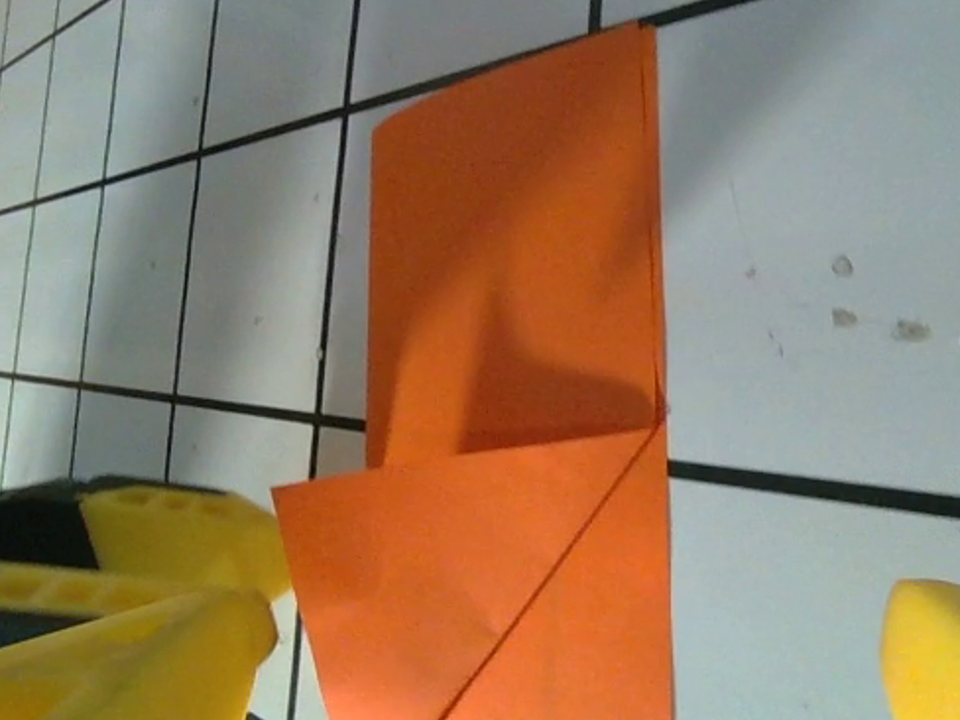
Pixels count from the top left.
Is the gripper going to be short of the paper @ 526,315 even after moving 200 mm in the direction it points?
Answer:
Nope
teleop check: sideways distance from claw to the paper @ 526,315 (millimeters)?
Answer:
Left 7 mm
